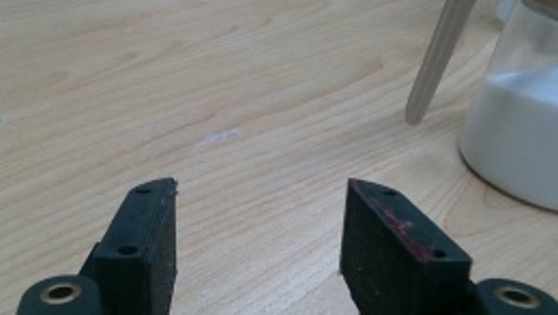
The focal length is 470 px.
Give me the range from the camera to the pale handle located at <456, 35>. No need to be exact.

It's about 20 centimeters away.

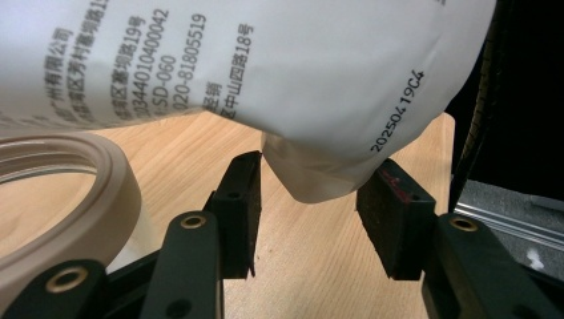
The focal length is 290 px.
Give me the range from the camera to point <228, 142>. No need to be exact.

It's about 28 centimeters away.

